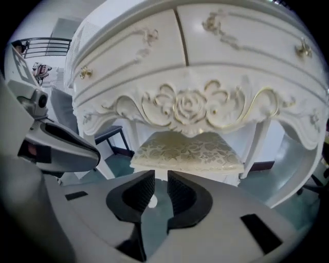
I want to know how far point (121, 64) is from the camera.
8.9 centimetres.

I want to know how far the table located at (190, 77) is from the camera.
7.0 centimetres.

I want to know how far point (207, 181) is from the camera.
6.4 centimetres.

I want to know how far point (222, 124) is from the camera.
7.2 centimetres.

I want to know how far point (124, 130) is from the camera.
68.3 centimetres.

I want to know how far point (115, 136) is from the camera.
76.2 centimetres.

